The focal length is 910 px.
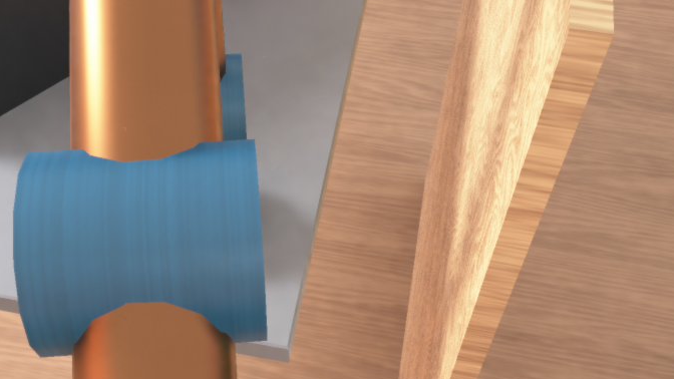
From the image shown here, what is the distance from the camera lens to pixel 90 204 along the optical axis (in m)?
0.294

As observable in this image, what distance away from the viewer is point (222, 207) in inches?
11.67

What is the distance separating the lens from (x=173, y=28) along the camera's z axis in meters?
0.325

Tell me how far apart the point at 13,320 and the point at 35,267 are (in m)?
1.620

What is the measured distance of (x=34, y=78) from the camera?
0.891 m

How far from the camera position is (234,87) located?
65.7 cm

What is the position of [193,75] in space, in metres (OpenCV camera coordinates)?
(-0.052, -0.041, 0.325)

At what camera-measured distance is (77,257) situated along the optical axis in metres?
0.289

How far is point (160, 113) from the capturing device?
313mm

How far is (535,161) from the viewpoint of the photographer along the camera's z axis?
50.0cm

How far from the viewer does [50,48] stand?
2.893ft

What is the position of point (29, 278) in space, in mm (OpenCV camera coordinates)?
(-99, 28, 288)

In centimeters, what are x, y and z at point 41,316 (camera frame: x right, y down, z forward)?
(-9.6, 4.1, 29.3)
